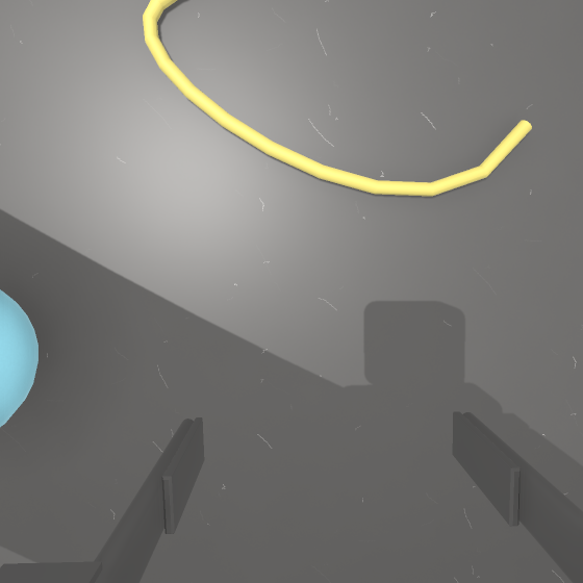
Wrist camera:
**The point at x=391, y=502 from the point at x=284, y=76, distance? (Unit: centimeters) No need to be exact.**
19

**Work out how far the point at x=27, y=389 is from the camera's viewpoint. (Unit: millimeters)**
153

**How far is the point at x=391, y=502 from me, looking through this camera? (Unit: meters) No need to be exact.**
0.19

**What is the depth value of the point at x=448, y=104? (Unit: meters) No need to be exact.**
0.17

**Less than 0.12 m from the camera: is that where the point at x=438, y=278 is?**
Nope.

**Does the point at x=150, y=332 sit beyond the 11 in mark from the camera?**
Nope.

